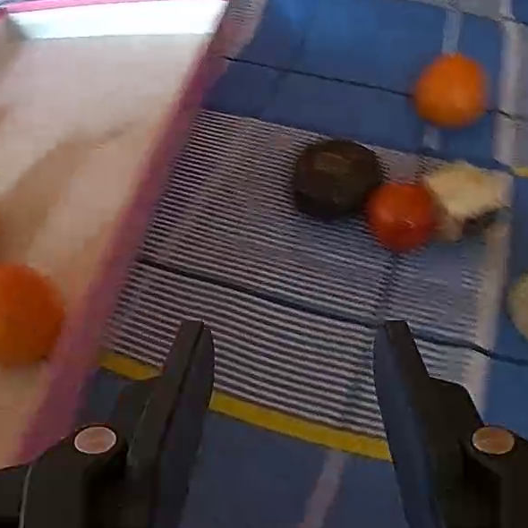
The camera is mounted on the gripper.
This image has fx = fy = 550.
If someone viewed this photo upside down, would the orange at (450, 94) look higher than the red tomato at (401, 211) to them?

no

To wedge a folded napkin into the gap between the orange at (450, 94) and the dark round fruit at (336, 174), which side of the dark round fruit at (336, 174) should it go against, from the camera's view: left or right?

right

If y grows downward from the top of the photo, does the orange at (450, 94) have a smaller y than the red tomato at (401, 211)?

yes

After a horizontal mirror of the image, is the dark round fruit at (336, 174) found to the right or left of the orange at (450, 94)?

right

